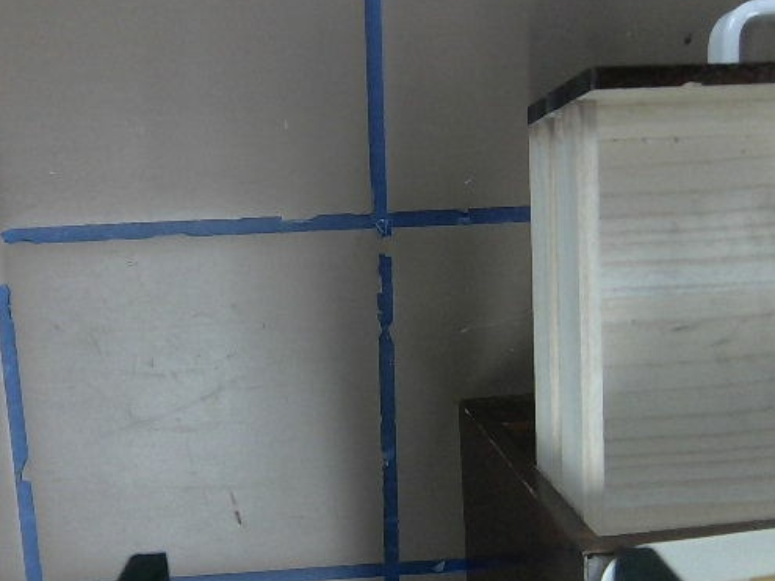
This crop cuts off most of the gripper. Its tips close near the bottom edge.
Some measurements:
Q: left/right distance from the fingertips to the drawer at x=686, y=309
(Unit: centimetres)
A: Right by 16.1 centimetres
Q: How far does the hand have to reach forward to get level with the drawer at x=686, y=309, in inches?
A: About 8.0 inches
